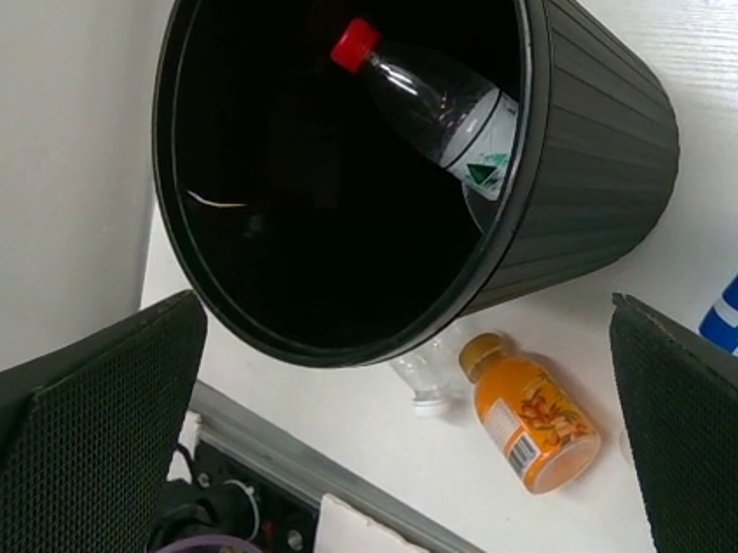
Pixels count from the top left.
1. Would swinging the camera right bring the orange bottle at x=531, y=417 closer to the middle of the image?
Yes.
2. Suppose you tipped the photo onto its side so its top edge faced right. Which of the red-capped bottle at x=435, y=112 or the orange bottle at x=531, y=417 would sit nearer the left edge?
The orange bottle.
